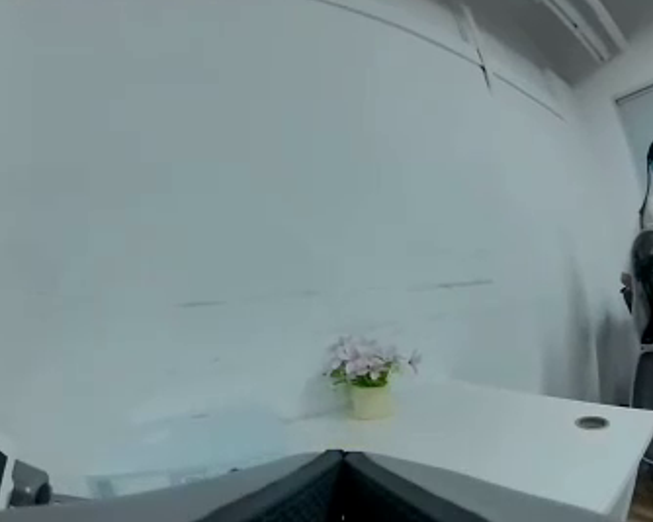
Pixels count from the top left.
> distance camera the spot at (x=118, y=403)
0.514 meters
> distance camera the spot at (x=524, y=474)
0.289 meters
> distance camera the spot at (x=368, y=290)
0.780 meters
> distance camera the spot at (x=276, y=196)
0.741 meters
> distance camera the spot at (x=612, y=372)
1.319 meters
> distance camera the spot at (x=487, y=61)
1.266 meters
